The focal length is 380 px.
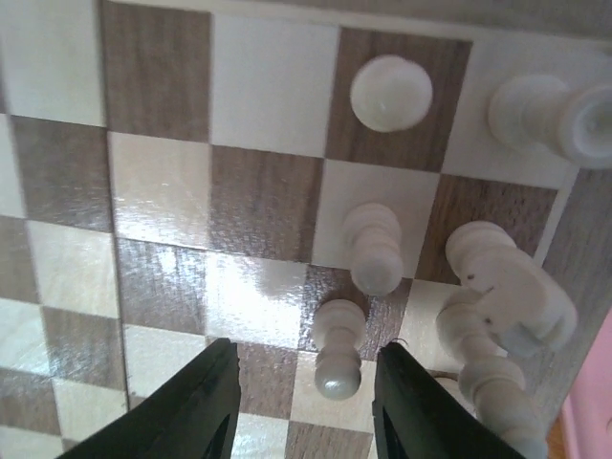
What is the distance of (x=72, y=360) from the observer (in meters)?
0.13

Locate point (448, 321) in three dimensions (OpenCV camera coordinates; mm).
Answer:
(40, 26, 105)

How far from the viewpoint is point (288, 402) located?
0.13 metres

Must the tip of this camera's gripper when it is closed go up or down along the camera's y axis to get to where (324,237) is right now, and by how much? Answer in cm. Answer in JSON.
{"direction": "up", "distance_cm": 3.1}

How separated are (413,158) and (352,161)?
1.5 centimetres

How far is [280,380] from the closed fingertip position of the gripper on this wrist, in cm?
3.4

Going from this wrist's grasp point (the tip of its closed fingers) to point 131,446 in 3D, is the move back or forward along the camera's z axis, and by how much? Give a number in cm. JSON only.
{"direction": "back", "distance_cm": 4.5}

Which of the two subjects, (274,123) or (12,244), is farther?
(12,244)

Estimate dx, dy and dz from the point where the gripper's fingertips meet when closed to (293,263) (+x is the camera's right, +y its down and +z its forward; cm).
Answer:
(-0.5, -2.4, 1.2)

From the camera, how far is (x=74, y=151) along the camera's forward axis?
10.2 cm

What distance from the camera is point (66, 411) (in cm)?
13.9

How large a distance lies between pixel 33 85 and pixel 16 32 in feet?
0.04

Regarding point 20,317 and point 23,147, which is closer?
point 23,147

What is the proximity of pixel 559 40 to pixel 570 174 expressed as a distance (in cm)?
3.1

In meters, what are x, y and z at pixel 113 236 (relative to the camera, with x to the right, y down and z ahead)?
(-0.057, 0.002, 0.110)

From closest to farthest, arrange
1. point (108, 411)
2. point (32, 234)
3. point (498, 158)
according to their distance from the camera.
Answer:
point (498, 158), point (32, 234), point (108, 411)

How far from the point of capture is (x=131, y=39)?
90mm

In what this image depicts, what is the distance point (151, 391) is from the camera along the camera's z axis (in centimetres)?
13.1

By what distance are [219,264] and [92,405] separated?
0.08m

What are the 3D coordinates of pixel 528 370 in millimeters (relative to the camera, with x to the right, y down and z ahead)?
(68, 43, 113)

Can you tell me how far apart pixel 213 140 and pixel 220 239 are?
0.03 meters

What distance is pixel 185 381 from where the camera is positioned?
0.07 metres

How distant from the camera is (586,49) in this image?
0.08 meters

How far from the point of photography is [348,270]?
0.11 metres

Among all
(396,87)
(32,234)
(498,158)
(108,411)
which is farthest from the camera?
(108,411)

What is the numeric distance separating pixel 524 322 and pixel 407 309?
44mm

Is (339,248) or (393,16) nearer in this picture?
(393,16)
